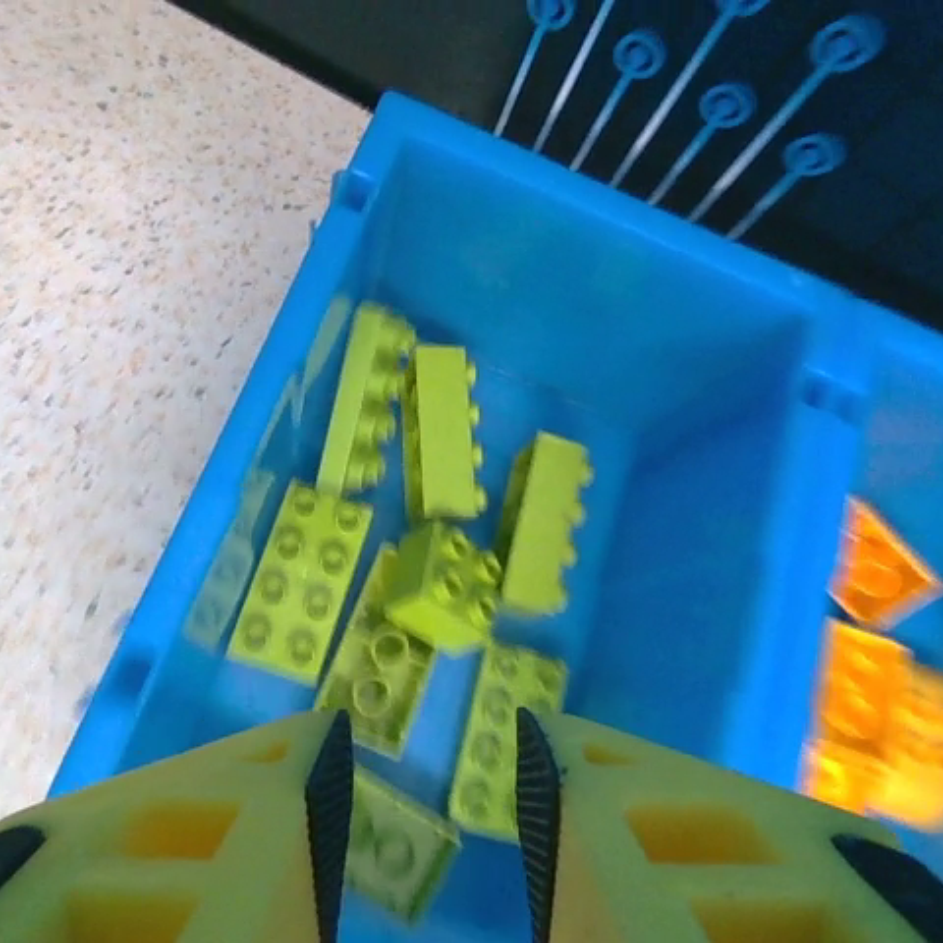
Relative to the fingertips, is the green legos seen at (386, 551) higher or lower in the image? higher
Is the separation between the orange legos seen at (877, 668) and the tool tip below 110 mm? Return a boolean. false
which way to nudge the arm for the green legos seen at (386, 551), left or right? left
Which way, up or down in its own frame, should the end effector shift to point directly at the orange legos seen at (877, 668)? down
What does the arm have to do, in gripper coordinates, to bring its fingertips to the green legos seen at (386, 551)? left 18 mm, then down 76 mm, then forward 162 mm
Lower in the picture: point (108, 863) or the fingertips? point (108, 863)
